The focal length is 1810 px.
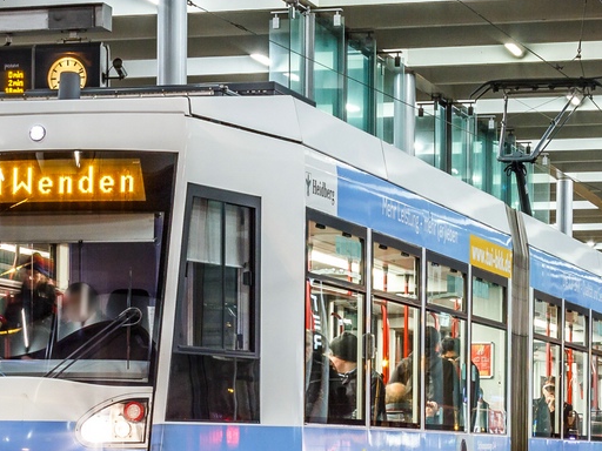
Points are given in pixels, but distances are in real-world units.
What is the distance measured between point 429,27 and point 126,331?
19372 millimetres

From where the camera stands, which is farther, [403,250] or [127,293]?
[403,250]

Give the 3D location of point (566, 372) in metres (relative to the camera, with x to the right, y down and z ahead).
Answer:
(2.64, 1.47, 18.12)

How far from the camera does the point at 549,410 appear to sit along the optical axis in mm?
17438

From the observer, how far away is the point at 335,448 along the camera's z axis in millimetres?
11838

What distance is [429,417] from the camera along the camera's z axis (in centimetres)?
1391

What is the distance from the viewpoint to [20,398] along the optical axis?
401 inches

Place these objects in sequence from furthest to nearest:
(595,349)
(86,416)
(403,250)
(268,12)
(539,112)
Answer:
(539,112)
(268,12)
(595,349)
(403,250)
(86,416)

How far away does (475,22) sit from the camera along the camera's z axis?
92.2 ft

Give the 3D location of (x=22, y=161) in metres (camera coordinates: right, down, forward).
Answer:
(-1.63, -0.38, 10.54)

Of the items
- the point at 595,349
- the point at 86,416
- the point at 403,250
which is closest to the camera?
the point at 86,416

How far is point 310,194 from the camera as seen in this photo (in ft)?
38.1

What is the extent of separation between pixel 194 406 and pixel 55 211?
1.38 meters

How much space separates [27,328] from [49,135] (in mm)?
1149

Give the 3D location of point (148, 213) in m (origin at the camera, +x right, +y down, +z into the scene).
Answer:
(-0.87, -0.07, 10.35)

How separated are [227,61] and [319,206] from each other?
2028cm

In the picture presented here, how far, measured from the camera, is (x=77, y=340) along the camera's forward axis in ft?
33.6

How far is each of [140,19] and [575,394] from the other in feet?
41.0

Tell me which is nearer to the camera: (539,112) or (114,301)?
(114,301)

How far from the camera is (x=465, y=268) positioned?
14.9m

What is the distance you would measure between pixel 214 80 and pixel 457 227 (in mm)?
20359

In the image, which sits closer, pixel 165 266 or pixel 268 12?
pixel 165 266

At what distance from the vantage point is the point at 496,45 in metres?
30.3
